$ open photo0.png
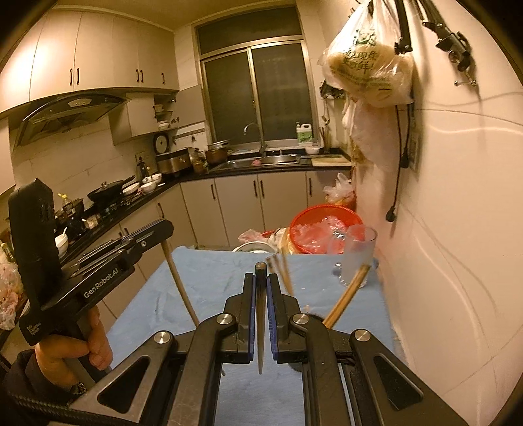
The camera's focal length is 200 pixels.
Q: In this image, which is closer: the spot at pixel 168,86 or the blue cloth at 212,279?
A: the blue cloth at 212,279
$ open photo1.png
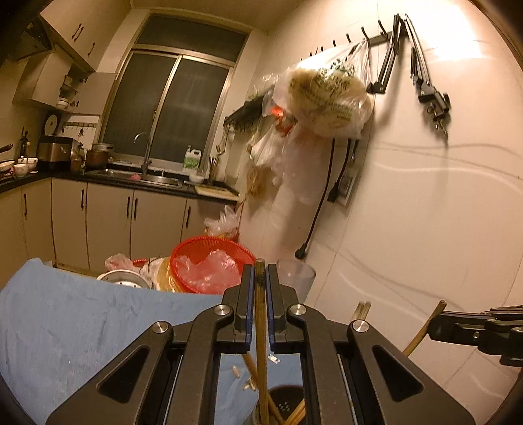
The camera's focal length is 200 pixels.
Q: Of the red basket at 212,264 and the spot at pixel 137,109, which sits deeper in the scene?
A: the spot at pixel 137,109
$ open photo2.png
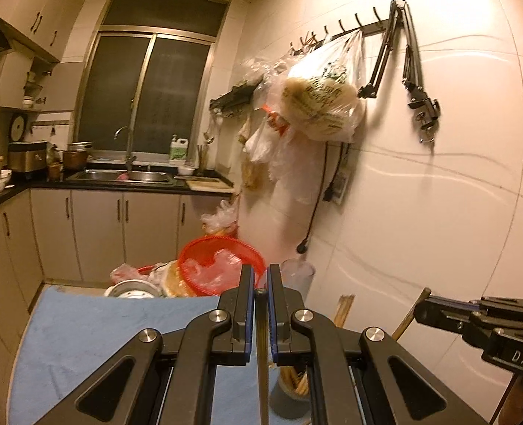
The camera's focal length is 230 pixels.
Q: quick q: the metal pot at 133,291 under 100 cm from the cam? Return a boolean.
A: true
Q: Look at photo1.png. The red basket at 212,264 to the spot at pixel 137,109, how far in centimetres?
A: 169.2 cm
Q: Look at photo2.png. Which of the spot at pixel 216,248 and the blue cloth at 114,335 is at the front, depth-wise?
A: the blue cloth at 114,335
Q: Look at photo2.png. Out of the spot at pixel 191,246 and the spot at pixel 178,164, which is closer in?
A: the spot at pixel 191,246
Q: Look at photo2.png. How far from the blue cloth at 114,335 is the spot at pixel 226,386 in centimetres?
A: 24.3 cm
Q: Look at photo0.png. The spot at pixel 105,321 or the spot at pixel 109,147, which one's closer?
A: the spot at pixel 105,321
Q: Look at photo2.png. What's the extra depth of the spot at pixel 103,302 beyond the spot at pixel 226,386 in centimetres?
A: 10.0 cm
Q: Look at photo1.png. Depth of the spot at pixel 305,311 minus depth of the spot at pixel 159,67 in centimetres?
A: -125.9 cm
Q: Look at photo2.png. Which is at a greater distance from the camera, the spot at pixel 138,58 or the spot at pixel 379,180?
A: the spot at pixel 138,58
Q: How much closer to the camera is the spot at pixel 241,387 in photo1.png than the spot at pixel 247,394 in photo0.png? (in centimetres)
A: 4.9 cm
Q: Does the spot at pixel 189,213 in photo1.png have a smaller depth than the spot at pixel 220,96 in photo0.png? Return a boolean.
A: true
